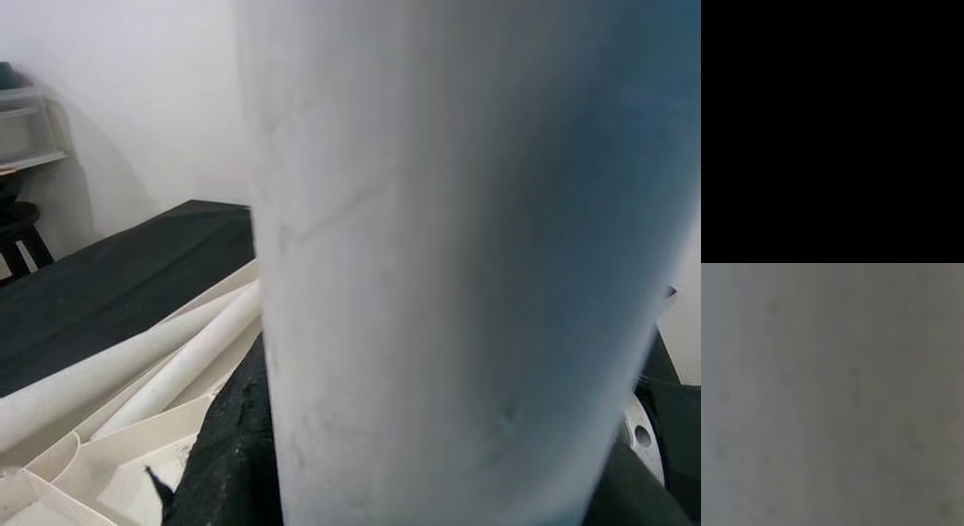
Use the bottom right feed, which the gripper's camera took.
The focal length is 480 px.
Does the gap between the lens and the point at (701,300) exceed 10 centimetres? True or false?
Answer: False
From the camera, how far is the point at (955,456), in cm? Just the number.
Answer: 6.3
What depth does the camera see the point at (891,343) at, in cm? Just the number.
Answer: 5.8
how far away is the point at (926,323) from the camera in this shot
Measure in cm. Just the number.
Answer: 5.8
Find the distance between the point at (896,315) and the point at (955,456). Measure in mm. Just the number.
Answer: 20
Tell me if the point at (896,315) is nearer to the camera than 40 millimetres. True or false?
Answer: False
